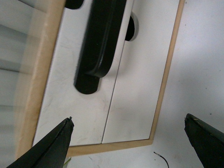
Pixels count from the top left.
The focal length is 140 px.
Check whether the end effector's approach axis comes within 2.8 centimetres of the drawer at x=78, y=108. Format: JSON
Answer: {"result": false}
how much the gripper must go left-right, up-down and front-back for touching the handle at x=99, y=42, in cm? Roughly is fine. Format: JSON Use signs: + is left and up and forward.
Answer: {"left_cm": 2, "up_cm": 4, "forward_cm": 6}
How far must the end effector move forward until its tips are level with the drawer at x=78, y=108, in cm? Roughly is fine. Format: JSON
Answer: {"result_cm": 4}
